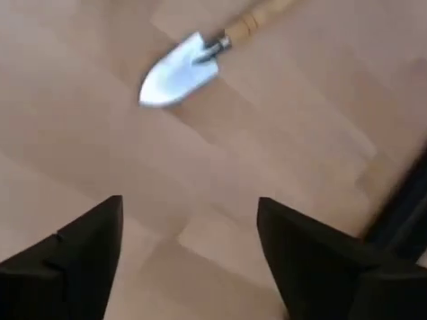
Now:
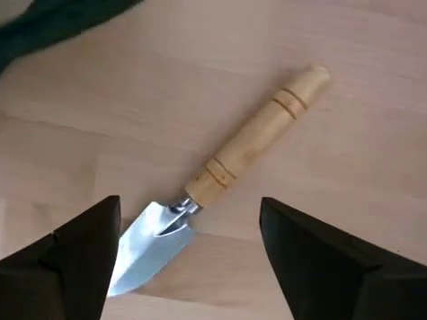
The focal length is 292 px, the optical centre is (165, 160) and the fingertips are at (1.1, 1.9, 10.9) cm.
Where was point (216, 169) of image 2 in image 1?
[248, 19]
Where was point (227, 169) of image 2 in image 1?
[255, 19]
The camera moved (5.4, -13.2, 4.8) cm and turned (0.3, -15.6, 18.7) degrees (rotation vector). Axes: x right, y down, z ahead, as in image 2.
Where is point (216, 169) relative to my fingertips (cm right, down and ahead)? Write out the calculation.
Match in image 1: (248, 19)
Lens distortion: small
With the camera's turn undone = (248, 19) rotated by (-0.3, 15.6, -18.7) degrees = (284, -28)
Disparity in y = -28 − 169 = -197 px
Pixels from centre = -28 − 160 = -188 px
Depth = (focal length × move down − pixels from centre × move ahead) / disparity = (292 × (-13.2) − (-188) × 4.8) / (-197) = (-3854.4 − (-902.4)) / (-197) = -2952 / (-197) = 15.0 cm
Right of the camera = (x − centre x) × depth / focal length = (216 − 165) × 15.0 / 292 = 2.6 cm
Down from the camera = (y − centre y) × depth / focal length = (169 − 160) × 15.0 / 292 = 0.5 cm
Offset = (right, down, depth) − fingertips = (2.6, 0.5, 15.0) − (1.1, 1.9, 10.9) = (1.5, -1.4, 4.1) cm
Is that point where the fingertips would close? no
